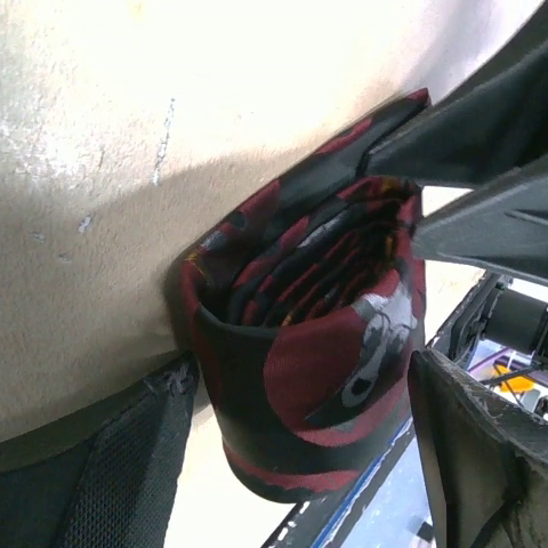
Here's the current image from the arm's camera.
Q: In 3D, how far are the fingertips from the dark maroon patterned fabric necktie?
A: roughly 1.1 in
